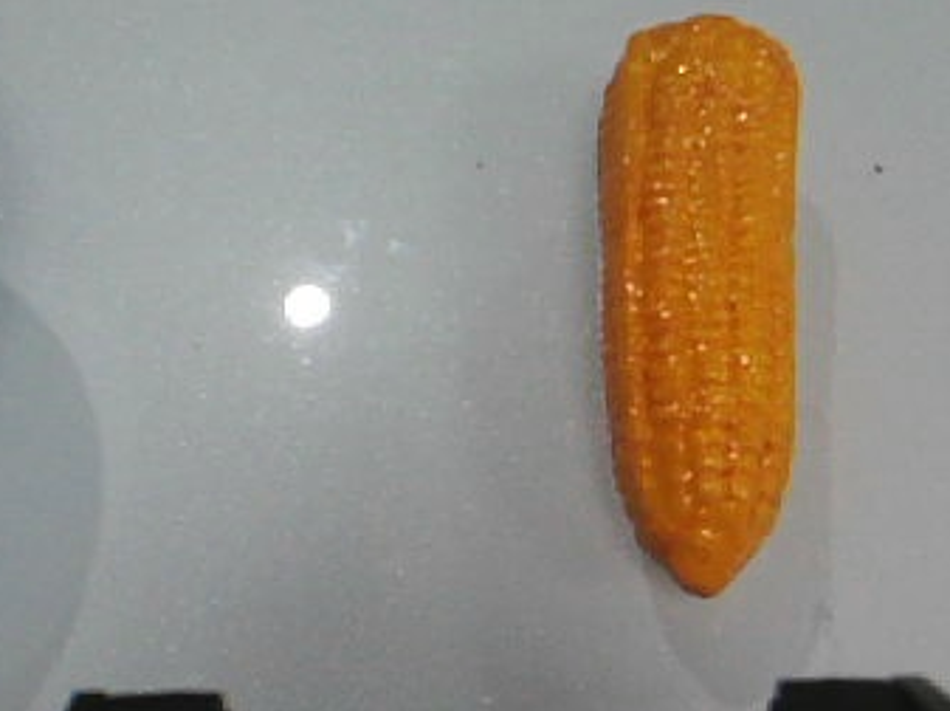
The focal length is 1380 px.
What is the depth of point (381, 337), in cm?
33.3
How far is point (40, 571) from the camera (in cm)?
31.3
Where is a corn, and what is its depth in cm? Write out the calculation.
Pixel: (706, 292)
Endpoints: (601, 304), (796, 307)
Size in pixels = sqrt((796 - 601)**2 + (307 - 304)**2) = 195 px
True size ~ 4.1 cm
Depth = focal length * true size / size in pixels = 1380 * 4.1 / 195 = 29.0 cm
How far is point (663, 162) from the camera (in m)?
0.300
